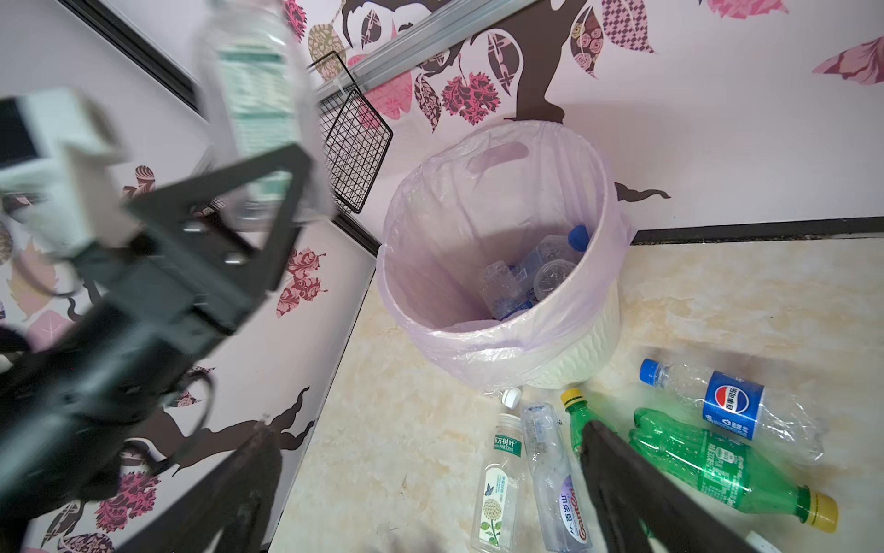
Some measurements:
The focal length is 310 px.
Prompt: Would telling the robot to swing its gripper leftward in the camera frame send it toward it or away from it, with respect to the blue-capped bottle at (x=762, y=413)? Answer in JSON.
Response: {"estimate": "away from it"}

Prompt: If the wrist turned the camera toward the blue-capped bottle at (x=762, y=413), would it be turning right or left? Answer in JSON.
Response: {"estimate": "right"}

